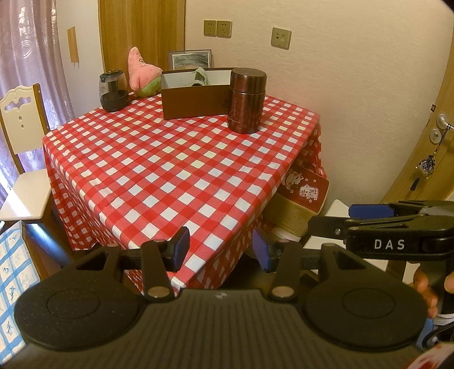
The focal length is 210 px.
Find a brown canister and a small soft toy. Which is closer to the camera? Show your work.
Brown canister: at (248, 82), depth: about 54.8 cm
Small soft toy: at (144, 76), depth: about 78.3 cm
Compare the depths: 54.8 < 78.3
Answer: brown canister
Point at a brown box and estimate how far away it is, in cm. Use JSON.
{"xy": [182, 101], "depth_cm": 67.6}
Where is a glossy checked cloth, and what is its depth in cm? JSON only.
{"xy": [131, 176], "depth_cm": 49.5}
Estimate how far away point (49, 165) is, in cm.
66.7
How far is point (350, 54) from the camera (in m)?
0.601
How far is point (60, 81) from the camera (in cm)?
111.2
